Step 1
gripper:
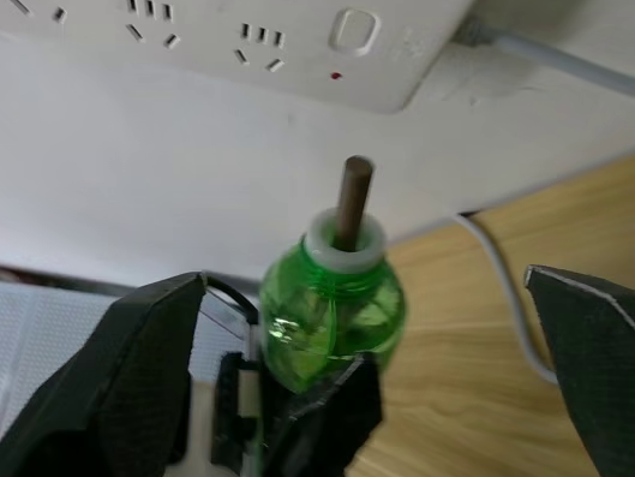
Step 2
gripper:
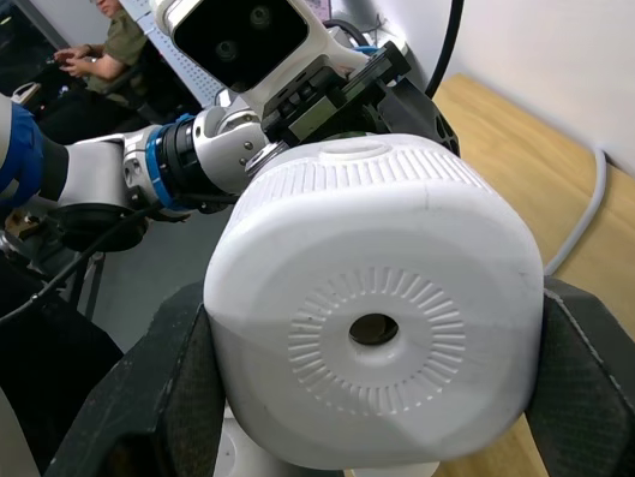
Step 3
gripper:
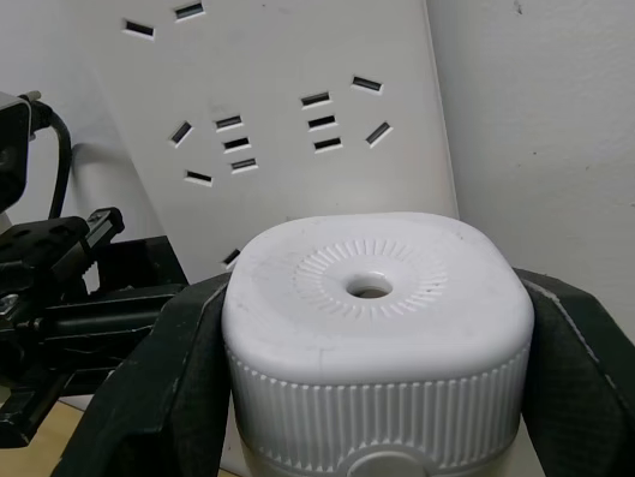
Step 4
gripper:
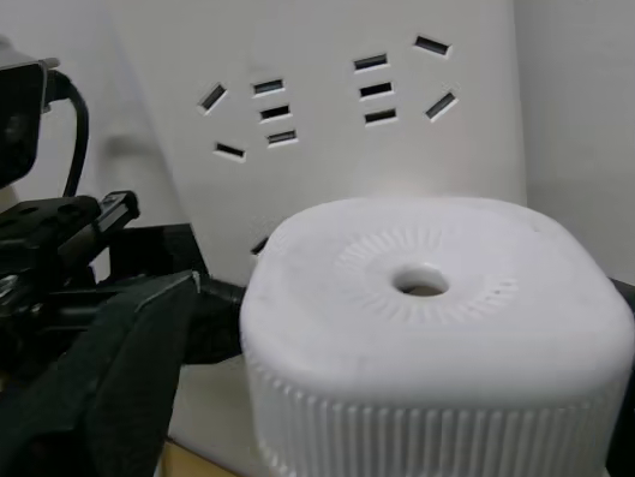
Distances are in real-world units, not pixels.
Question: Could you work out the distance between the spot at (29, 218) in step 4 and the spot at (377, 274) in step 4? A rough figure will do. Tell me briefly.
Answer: Looks like 121mm.

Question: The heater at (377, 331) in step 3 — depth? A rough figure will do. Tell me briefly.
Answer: 72mm.

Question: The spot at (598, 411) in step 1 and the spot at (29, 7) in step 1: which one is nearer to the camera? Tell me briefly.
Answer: The spot at (598, 411) in step 1.

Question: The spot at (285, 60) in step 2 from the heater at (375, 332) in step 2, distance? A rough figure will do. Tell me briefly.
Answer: 131mm or so.

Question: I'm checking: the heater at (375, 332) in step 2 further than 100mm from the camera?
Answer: nope

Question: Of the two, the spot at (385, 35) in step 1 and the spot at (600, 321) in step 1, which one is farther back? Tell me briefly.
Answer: Looks like the spot at (385, 35) in step 1.

